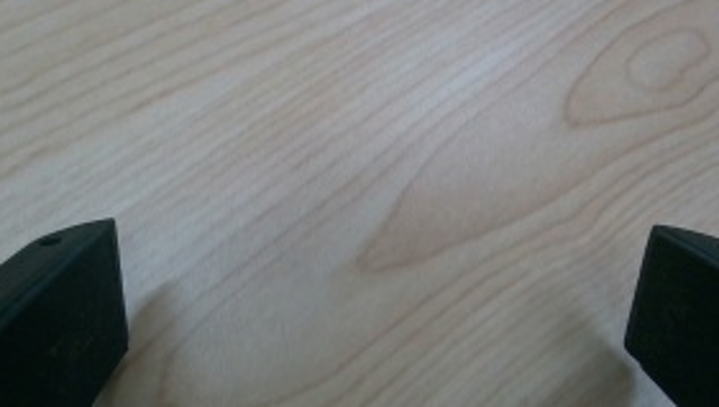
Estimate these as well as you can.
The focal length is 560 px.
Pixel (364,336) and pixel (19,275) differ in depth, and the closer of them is pixel (19,275).
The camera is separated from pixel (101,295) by 0.078 meters.
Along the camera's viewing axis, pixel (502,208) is 0.113 meters out.
